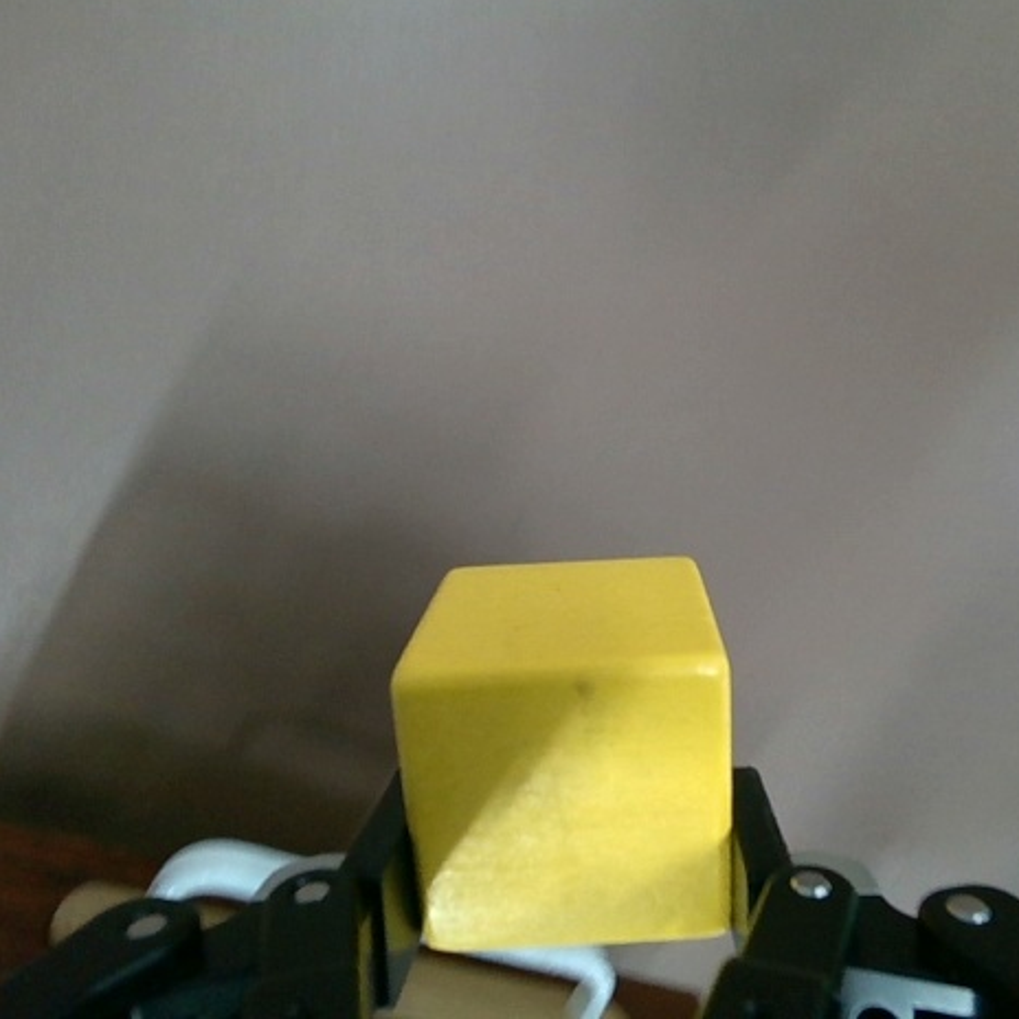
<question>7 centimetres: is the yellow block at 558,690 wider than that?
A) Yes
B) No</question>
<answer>B) No</answer>
